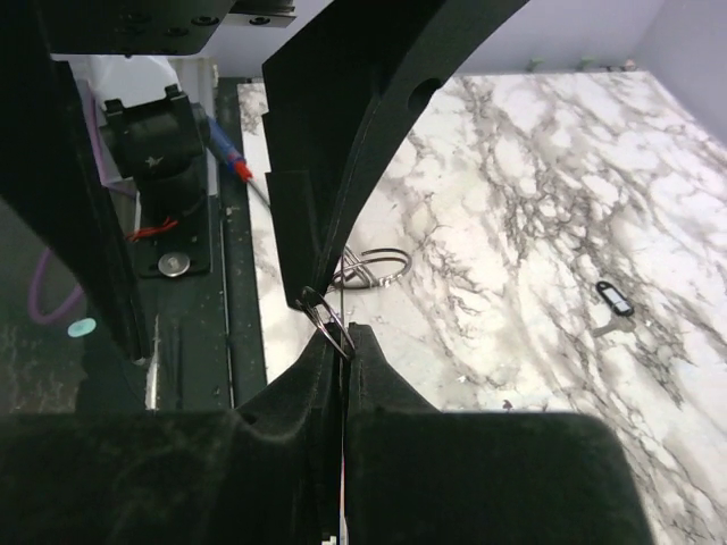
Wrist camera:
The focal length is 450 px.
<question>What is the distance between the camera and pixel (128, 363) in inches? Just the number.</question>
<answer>15.3</answer>
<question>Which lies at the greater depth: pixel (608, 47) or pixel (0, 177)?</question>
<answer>pixel (608, 47)</answer>
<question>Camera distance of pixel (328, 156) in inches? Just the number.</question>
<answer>4.2</answer>
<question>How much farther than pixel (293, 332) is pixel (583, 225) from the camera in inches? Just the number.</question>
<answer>4.7</answer>
